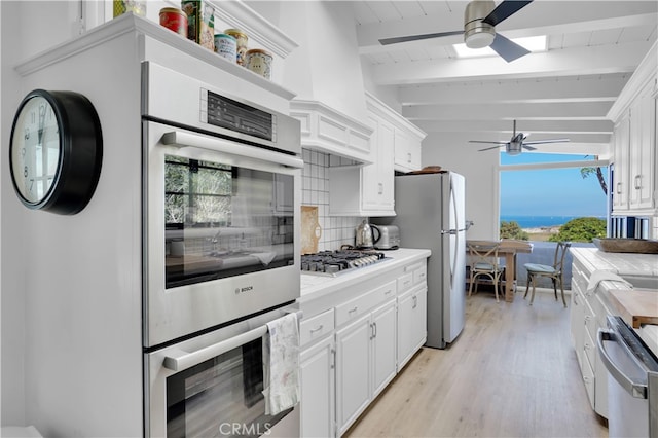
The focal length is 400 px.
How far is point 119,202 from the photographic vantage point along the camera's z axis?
104 cm

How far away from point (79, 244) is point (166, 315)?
1.16ft

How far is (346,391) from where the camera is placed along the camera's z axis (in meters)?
2.22

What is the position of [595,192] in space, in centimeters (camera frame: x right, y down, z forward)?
(476, -47, 707)

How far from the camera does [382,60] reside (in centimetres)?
402

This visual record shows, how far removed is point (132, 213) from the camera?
3.34ft

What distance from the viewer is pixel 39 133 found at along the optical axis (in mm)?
1124

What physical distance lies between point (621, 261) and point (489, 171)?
459cm

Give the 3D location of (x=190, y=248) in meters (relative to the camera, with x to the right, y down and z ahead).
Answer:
(-0.39, 0.08, 1.13)

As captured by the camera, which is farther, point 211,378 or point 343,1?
point 343,1

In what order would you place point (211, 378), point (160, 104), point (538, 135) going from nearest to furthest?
point (160, 104) → point (211, 378) → point (538, 135)

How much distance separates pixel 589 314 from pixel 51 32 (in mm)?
3177

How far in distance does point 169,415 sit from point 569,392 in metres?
2.90

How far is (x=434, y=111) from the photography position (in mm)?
5422

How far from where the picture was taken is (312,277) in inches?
86.7

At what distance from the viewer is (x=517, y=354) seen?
3.65m

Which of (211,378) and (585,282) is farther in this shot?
(585,282)

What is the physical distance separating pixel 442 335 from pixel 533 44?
111 inches

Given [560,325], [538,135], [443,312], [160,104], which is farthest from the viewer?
[538,135]

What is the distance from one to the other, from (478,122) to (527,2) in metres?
4.58

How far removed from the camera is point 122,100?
1.04 m

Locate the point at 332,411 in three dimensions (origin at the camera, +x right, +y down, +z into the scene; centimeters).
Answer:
(2, 100, 206)

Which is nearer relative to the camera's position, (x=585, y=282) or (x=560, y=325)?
(x=585, y=282)
